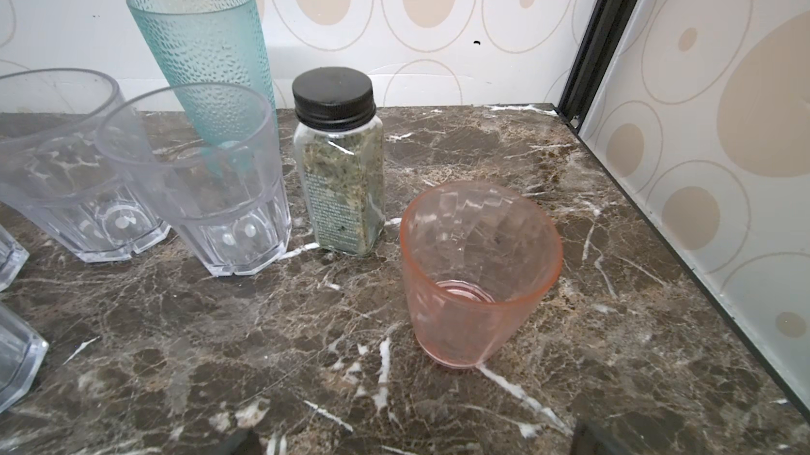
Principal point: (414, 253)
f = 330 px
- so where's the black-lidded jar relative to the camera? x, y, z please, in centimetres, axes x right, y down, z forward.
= (-4.1, -6.0, 17.0)
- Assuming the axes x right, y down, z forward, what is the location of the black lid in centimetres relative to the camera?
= (-4.4, -7.8, 16.7)
